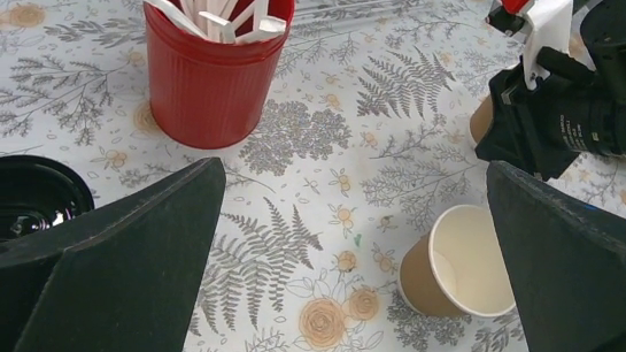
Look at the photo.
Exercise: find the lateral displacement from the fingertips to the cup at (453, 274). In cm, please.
right by 9.0
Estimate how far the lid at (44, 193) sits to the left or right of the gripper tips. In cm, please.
left by 21.4
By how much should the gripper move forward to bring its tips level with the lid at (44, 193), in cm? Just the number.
7.1
